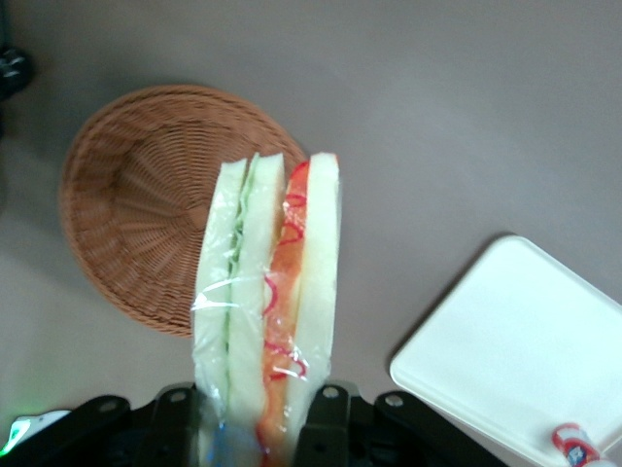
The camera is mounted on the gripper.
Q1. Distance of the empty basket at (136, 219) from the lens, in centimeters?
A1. 46.4

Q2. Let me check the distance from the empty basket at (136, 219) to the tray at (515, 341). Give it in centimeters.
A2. 53.2

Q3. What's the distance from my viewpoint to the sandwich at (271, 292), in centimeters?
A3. 12.7

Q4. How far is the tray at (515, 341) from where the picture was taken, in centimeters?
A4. 52.4

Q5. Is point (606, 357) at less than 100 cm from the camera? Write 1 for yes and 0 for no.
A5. 1

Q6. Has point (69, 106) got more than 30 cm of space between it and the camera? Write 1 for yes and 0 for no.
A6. 1

